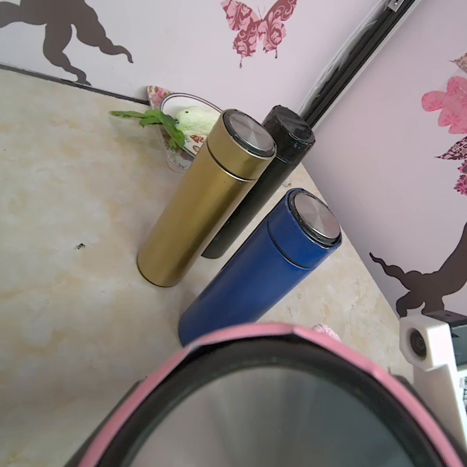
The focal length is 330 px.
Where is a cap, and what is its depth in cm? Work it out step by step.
Location: (284, 124)
Edge pixels: (264, 119), (307, 151)
Span in the image = √((307 - 264)² + (151 - 119)²) = 54 px
Real span ≈ 5.9 cm
Depth = focal length · real span / span in the image = 330 · 5.9 / 54 = 36.1 cm
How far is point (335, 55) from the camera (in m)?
0.86
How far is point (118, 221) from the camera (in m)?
0.44
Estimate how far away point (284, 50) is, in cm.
76.8
